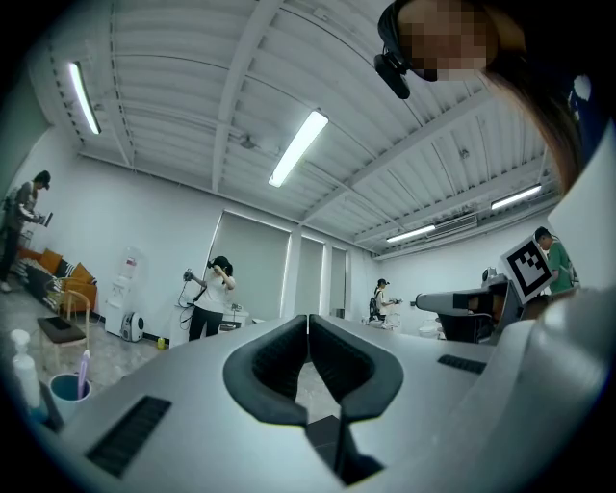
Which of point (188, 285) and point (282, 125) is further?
point (188, 285)

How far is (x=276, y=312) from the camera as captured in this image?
3011mm

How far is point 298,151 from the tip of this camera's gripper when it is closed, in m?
1.82

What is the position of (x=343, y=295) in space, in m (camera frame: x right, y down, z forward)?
(1.057, 1.527, 4.129)

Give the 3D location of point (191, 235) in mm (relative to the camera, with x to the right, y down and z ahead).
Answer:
(-2258, -164, 2385)

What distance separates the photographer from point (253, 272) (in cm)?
297.1

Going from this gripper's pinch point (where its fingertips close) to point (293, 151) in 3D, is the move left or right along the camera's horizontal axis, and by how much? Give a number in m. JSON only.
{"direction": "left", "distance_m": 0.177}

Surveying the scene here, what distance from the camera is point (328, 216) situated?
356.8 cm

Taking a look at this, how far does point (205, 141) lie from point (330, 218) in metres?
3.06

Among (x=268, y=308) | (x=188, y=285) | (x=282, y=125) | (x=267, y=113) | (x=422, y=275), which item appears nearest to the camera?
(x=267, y=113)

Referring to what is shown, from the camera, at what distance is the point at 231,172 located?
2.38 metres

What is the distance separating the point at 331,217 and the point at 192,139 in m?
3.24

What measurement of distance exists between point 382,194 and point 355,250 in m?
2.40

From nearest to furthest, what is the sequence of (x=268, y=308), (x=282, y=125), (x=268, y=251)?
(x=282, y=125) → (x=268, y=308) → (x=268, y=251)

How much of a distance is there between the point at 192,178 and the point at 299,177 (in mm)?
2164

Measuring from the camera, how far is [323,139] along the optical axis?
5.661 ft

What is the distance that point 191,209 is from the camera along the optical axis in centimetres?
246.6

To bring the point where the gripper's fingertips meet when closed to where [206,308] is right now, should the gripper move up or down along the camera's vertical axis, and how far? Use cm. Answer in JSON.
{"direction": "down", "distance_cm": 77.5}

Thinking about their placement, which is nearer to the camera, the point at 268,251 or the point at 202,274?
the point at 202,274

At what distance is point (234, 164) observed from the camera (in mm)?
2193

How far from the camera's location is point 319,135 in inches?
66.04

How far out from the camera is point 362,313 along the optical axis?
13.495 feet

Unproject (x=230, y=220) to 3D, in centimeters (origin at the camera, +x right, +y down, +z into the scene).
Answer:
(-168.6, -50.2, 295.5)

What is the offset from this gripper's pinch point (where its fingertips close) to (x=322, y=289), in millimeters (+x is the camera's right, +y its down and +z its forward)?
(398, 1152, 3629)

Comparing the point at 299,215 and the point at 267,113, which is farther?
the point at 299,215

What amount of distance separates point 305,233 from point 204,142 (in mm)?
2969

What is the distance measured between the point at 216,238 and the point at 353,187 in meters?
2.81
